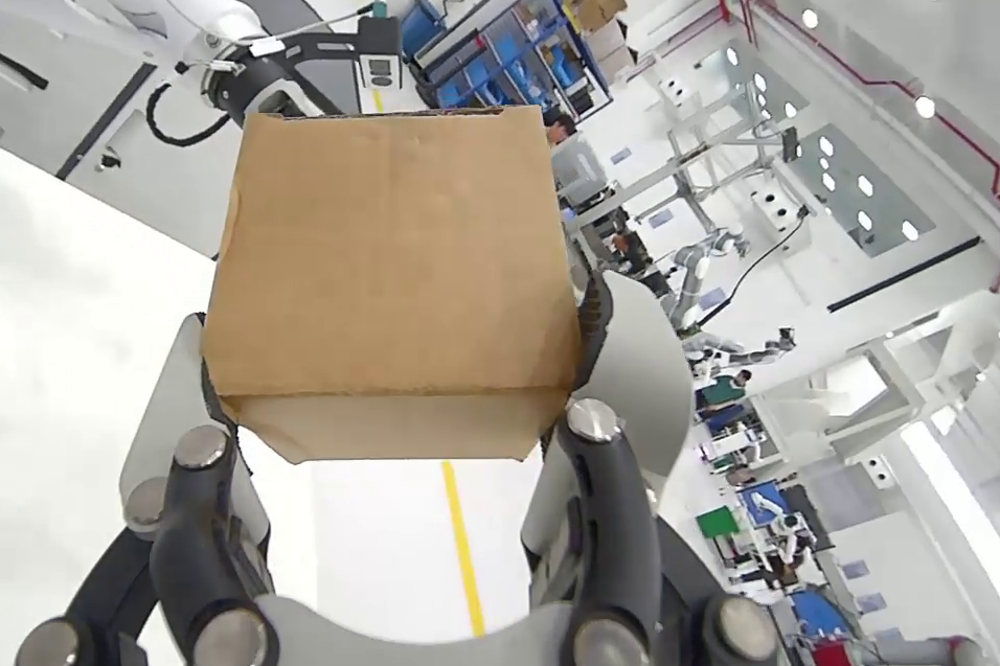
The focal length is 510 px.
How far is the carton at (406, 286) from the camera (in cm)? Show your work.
True size ≈ 7.6 cm
Edges: (212, 293), (572, 281)
Size in pixels = sqrt((572 - 212)^2 + (293 - 281)^2) = 360 px
Depth = focal length * true size / size in pixels = 510 * 7.6 / 360 = 10.8 cm
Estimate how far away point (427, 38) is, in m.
5.07
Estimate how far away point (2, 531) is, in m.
0.45
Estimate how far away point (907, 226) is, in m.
4.90
